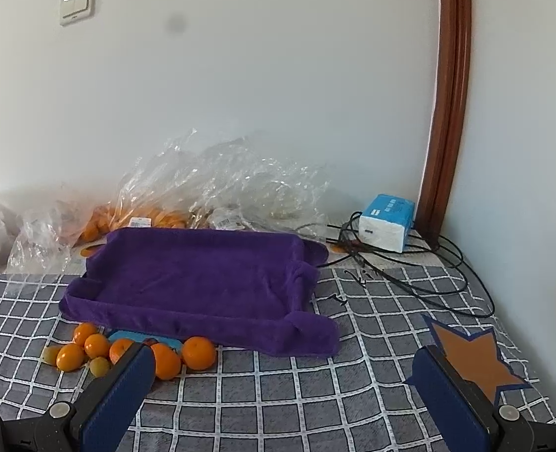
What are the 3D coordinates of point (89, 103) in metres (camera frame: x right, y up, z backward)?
(-0.405, 0.277, -0.530)

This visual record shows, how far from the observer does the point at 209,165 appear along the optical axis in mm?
587

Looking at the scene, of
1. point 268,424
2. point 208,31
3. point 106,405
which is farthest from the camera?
point 208,31

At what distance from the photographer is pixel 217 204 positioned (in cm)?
57.1

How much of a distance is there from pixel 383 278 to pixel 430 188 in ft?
1.00

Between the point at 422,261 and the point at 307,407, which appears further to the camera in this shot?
the point at 422,261

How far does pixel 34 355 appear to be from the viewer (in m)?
0.28

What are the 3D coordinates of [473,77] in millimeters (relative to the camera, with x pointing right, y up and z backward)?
(398, 322, -484)

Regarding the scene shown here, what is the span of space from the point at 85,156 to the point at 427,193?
78.8cm

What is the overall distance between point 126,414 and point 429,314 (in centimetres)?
41.4

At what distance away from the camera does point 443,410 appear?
0.07 meters

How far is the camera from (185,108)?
56.5 cm

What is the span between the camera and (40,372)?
0.872ft

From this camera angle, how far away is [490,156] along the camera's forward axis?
1.542 ft

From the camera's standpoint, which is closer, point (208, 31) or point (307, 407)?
point (307, 407)

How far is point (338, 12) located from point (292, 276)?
1.704 feet

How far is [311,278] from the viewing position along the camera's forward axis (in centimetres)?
40.7
